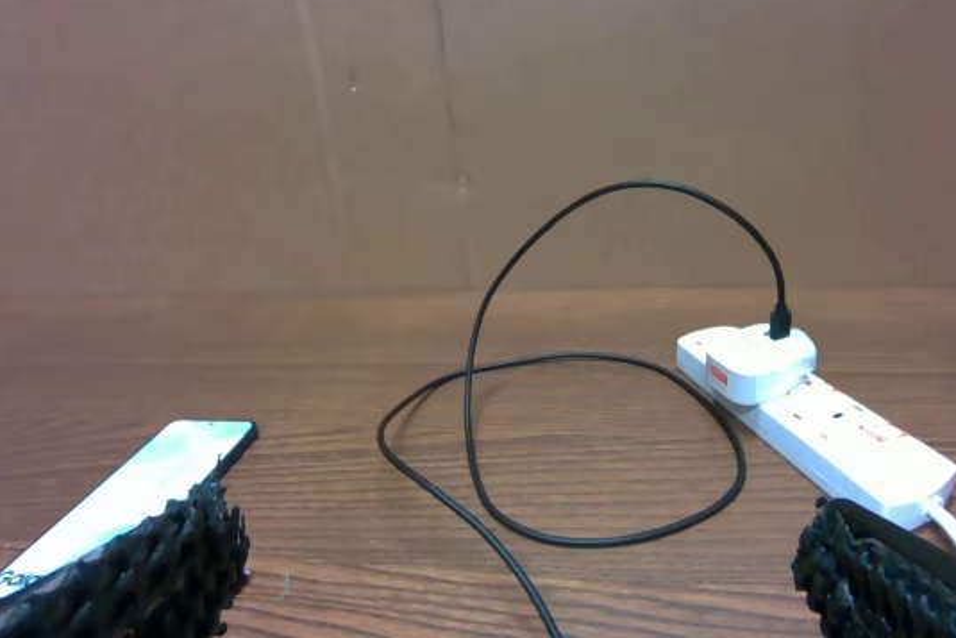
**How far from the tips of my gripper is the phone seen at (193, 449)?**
0.406 m, roughly.

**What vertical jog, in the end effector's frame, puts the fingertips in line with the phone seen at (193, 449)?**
Go 0.188 m down.

